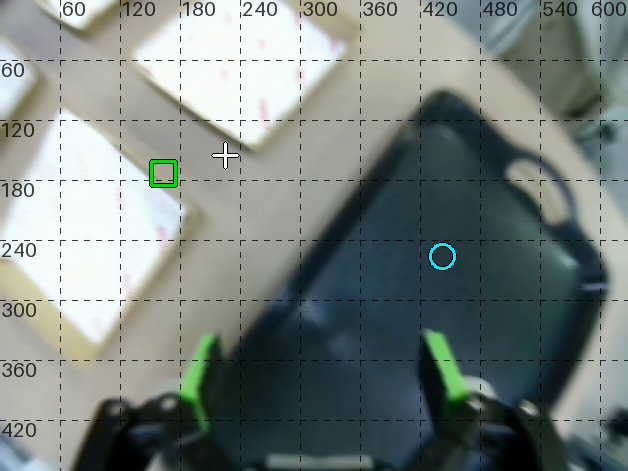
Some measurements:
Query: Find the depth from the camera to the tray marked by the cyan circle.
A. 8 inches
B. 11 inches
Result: B
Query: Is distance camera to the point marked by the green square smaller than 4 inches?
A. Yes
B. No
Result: B
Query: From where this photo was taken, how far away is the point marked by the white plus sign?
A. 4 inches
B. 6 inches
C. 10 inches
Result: C
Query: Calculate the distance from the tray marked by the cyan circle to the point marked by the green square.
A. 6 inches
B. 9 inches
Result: B
